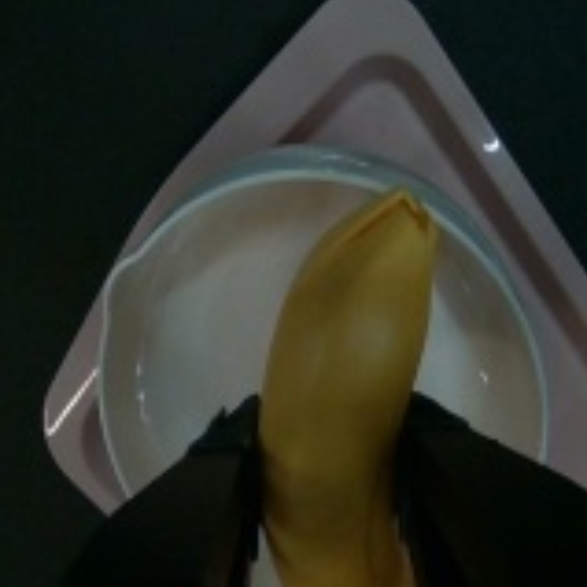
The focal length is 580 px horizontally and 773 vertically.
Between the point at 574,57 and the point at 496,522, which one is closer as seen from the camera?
the point at 496,522

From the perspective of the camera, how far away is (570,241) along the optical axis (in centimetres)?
17.2

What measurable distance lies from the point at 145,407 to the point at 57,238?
4.7 centimetres

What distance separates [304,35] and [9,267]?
0.105 m

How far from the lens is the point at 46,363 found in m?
0.189

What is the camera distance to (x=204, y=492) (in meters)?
0.094

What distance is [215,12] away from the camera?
0.526 feet

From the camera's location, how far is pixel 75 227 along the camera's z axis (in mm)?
177

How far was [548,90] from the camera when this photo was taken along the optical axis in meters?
0.162

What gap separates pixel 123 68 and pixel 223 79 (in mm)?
28

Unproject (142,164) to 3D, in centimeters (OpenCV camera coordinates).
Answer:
(-4.4, -2.8, 17.1)

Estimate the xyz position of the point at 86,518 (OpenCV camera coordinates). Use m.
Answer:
(-0.075, 0.061, 0.205)

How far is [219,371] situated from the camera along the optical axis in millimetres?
180

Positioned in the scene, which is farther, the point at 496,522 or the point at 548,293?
the point at 548,293

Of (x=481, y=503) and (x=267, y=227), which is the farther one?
(x=267, y=227)

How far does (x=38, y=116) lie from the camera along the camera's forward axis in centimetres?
16.9

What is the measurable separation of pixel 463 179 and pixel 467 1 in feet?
0.115

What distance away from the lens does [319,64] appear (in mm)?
157

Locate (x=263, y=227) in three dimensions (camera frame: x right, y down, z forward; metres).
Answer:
(-0.008, -0.014, 0.165)

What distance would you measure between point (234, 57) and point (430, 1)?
5.4cm

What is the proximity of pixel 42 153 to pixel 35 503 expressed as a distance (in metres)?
0.094
